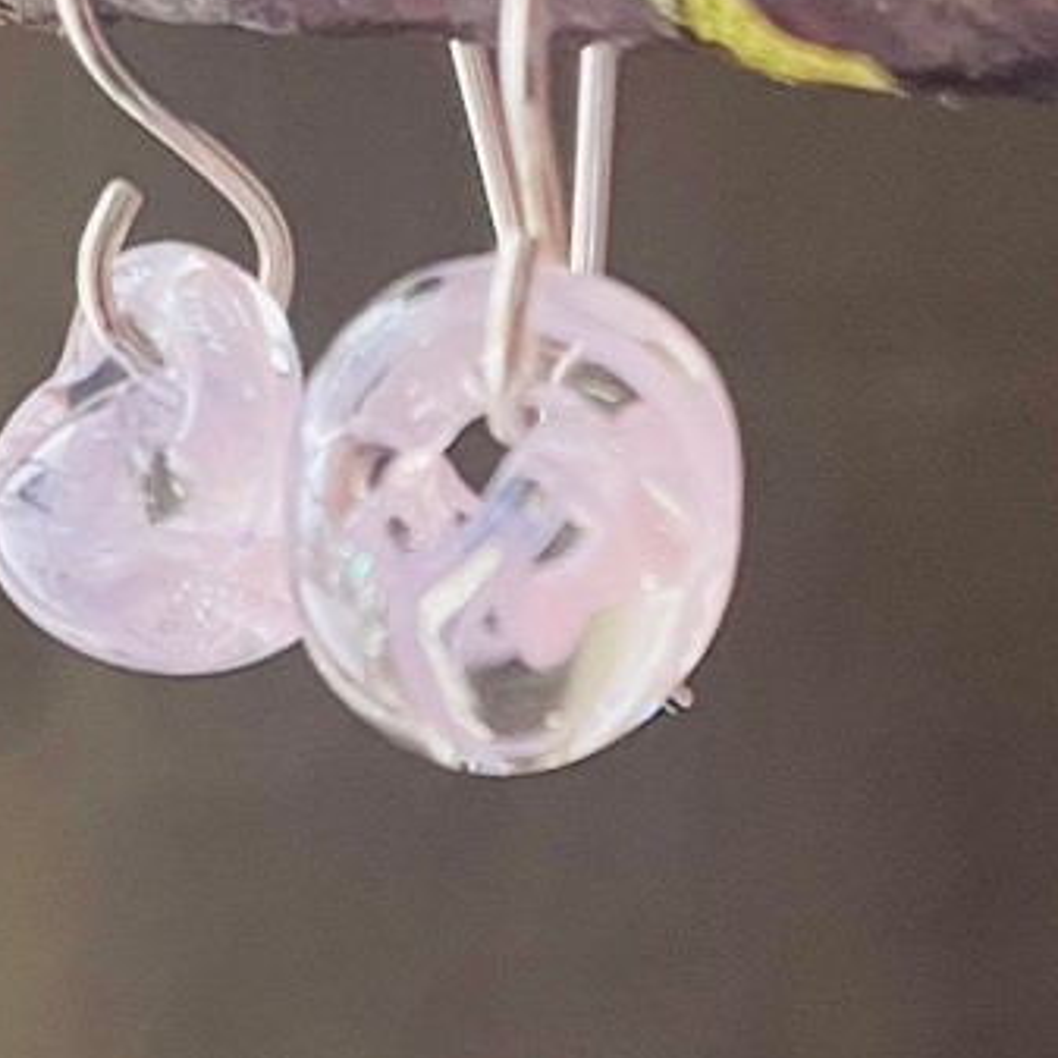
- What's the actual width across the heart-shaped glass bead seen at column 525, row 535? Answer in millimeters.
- Somewhere near 11 mm.
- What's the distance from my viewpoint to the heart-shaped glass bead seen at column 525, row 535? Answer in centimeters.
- 8.6 cm, roughly.
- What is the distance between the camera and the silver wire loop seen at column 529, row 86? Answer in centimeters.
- Roughly 8.1 cm from the viewpoint.
